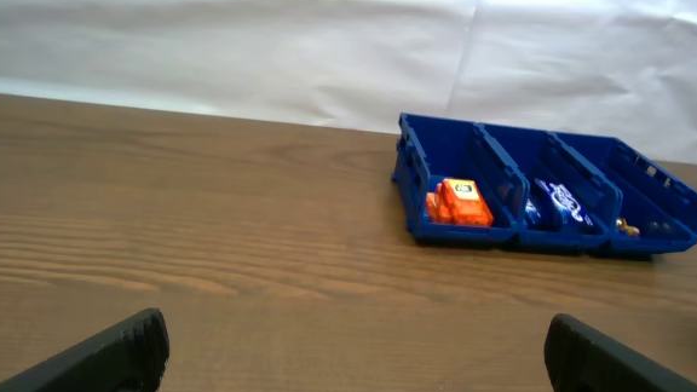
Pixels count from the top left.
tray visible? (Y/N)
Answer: Y
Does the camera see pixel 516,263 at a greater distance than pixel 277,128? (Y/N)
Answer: N
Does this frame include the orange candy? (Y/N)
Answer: Y
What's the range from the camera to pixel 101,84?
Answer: 0.548 metres
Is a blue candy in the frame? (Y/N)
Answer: Y
